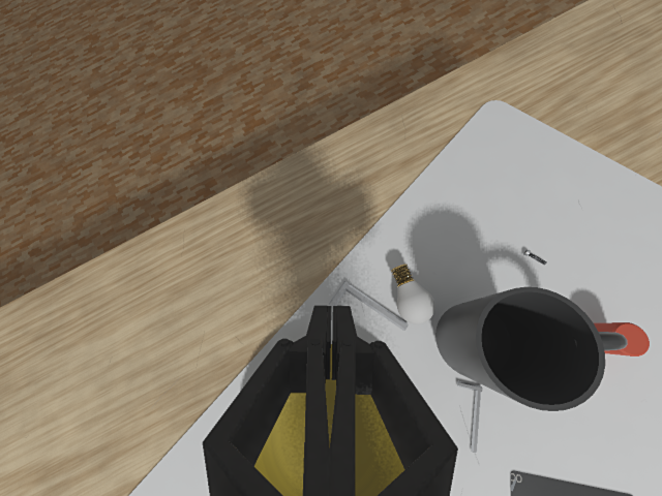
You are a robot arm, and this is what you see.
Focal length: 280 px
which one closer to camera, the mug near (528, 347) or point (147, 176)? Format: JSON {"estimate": "mug near (528, 347)"}
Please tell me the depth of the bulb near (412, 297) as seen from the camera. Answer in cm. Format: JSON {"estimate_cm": 24.1}
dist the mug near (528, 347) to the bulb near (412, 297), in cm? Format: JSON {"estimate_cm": 9.3}
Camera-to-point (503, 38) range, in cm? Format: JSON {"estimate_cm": 129.7}
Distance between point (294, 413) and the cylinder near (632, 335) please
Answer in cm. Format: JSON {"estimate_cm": 27.3}
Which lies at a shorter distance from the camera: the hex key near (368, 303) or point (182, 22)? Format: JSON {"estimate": "hex key near (368, 303)"}
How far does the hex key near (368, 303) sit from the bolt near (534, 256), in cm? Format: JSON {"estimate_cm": 15.9}
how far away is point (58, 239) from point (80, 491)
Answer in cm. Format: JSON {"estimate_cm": 148.1}
